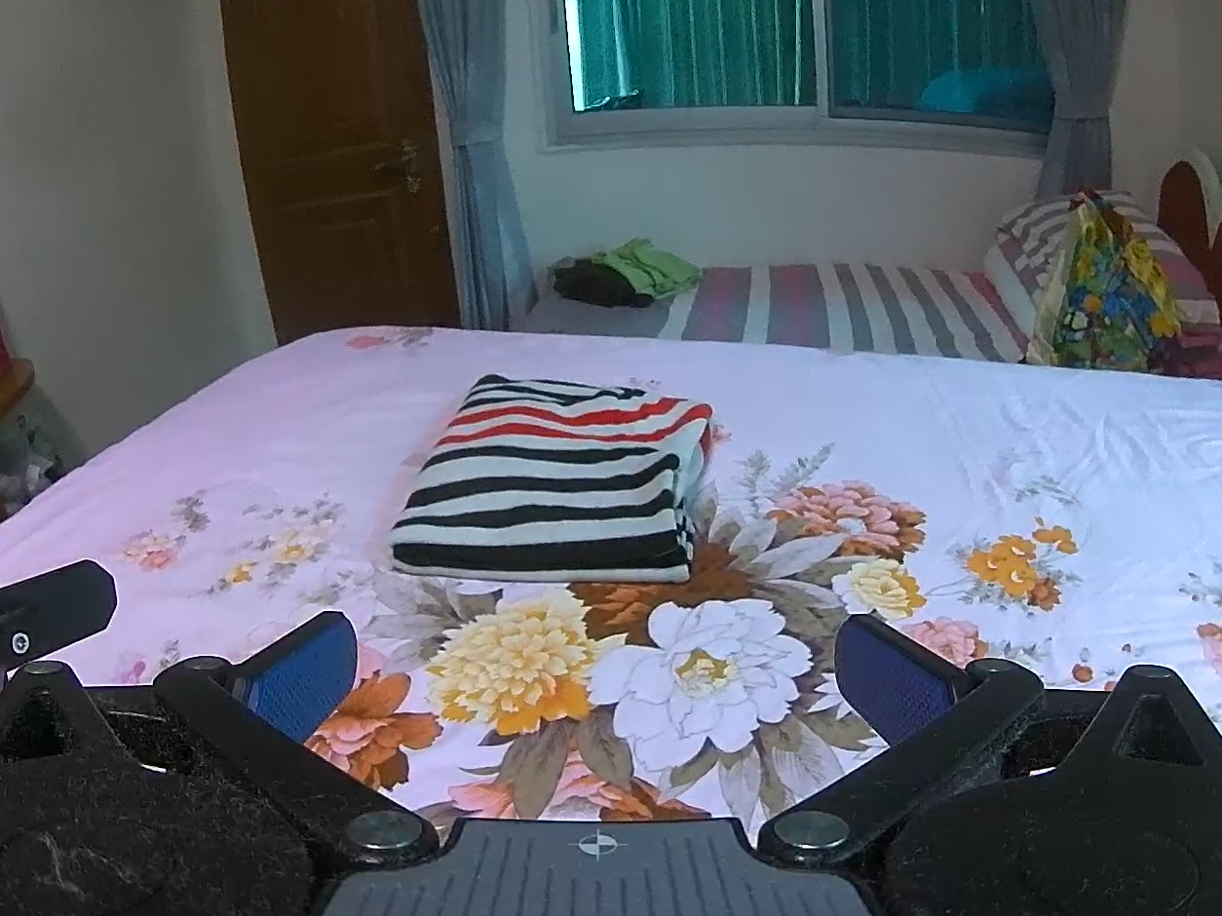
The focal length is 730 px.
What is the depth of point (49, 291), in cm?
161.0
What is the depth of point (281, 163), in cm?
215.7
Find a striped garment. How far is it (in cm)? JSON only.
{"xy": [548, 480], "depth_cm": 56.4}
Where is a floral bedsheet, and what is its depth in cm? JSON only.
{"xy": [1078, 525], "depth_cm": 50.0}
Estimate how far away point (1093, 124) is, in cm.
166.1
